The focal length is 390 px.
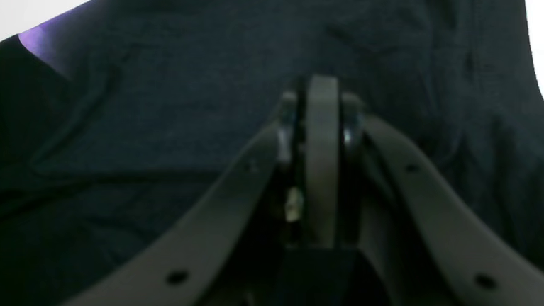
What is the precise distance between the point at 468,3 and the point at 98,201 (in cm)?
20.0

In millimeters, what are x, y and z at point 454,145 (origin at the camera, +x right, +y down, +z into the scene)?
(73, -3, 145)

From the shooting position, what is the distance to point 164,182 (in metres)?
0.19

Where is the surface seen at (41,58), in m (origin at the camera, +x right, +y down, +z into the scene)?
(-0.135, -0.057, 0.252)

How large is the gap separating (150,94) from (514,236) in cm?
18.3

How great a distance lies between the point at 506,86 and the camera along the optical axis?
158 mm

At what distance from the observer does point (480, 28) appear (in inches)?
6.42

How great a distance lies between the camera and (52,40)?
25.0 centimetres

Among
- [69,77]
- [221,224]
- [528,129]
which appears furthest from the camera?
[69,77]

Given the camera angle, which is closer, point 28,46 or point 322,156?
point 322,156

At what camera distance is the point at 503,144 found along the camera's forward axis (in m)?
0.14

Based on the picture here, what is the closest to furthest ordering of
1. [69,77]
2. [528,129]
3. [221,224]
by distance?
[221,224]
[528,129]
[69,77]

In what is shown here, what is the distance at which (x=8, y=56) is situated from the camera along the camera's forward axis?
0.26 meters

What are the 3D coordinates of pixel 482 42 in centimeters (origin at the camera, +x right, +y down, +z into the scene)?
(9.5, -5.0, 16.2)

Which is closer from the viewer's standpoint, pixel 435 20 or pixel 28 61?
pixel 435 20

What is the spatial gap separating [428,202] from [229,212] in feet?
0.12

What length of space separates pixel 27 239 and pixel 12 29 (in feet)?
0.45

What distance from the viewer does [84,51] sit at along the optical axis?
9.38 inches

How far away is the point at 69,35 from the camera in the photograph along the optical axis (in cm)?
24.4

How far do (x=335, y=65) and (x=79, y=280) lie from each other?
16.2 cm

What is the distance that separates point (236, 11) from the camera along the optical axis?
20.9 cm

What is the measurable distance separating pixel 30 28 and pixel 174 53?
0.11 m

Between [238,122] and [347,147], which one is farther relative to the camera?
[238,122]
